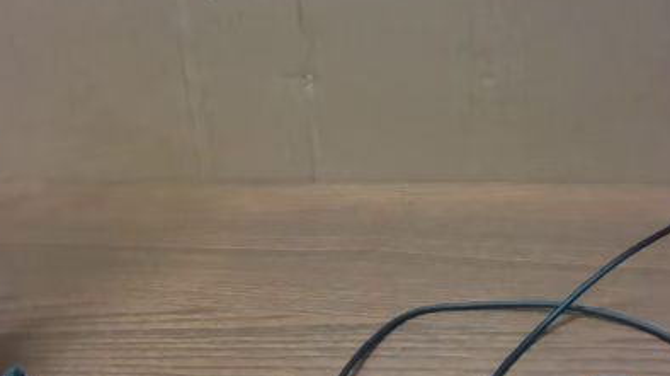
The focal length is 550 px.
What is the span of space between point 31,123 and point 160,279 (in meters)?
0.370

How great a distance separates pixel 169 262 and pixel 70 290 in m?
0.088

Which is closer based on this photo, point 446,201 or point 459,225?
point 459,225

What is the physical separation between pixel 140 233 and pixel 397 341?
12.36 inches

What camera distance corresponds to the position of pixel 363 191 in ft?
2.053

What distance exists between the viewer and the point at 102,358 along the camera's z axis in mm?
394

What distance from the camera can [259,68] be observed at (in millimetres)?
623

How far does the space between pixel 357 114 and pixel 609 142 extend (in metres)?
0.264

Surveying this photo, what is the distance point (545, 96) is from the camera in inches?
22.50

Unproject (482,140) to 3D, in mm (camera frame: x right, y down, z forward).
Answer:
(159, -51, 602)

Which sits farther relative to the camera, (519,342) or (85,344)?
(85,344)

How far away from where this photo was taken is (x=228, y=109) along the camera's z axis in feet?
2.127

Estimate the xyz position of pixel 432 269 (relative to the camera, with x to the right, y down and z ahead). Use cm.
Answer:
(8.2, 6.9, 46.7)

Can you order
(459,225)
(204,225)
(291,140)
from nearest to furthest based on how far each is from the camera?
1. (459,225)
2. (204,225)
3. (291,140)

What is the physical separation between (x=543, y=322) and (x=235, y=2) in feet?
1.457

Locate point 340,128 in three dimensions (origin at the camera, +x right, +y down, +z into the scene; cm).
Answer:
(0.6, -6.7, 62.9)

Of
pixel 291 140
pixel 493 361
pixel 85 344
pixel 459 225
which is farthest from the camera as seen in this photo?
pixel 291 140

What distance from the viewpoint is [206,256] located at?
1.702ft

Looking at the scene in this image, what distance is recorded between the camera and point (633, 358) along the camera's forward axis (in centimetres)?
35.4

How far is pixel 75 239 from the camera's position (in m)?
0.575

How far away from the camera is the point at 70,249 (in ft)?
1.810

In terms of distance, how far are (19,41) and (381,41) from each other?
0.447m

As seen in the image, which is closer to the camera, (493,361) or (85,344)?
(493,361)
